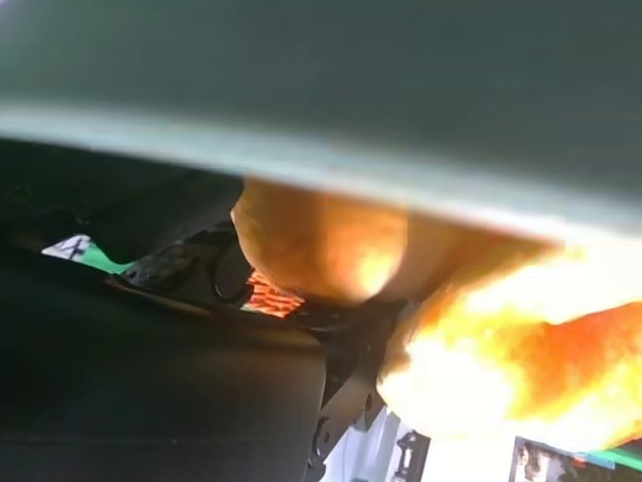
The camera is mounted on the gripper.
1. How far is pixel (87, 370) to pixel (83, 310)? [cm] Number only.
0.9
2. Range to pixel (83, 310)? [cm] Number only.
7.3
3. Please report the distance between the lens and pixel (87, 370). [cm] Number only.
7.1
4. Work out how far pixel (150, 197) is from the camera's viewpoint. [cm] Number only.
9.1
